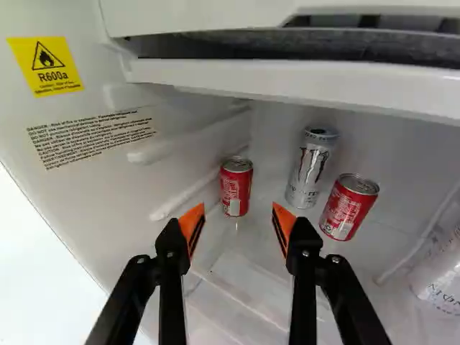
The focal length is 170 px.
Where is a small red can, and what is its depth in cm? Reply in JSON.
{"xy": [236, 187], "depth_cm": 28.5}
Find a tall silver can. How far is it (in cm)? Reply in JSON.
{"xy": [310, 169], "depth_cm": 29.5}
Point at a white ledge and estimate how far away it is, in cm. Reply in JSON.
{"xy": [287, 93], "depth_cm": 9.2}
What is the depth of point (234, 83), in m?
0.10
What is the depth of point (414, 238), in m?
0.32
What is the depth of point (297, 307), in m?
0.09
